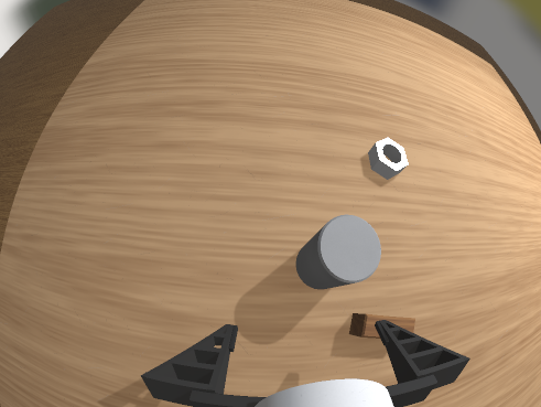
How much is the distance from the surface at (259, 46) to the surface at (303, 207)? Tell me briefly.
Roughly 27cm.
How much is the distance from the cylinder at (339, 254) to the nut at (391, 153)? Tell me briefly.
Roughly 17cm.
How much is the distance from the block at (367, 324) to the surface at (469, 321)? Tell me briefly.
Roughly 16cm.
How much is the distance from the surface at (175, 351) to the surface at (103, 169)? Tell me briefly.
Roughly 20cm.
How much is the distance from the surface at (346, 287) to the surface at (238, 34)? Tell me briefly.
Roughly 40cm.
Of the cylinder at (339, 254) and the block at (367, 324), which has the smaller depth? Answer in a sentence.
The cylinder is closer to the camera.
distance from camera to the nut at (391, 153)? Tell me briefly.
Approximately 25cm.
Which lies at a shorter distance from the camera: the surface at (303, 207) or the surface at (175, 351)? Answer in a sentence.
The surface at (175, 351) is the nearer one.
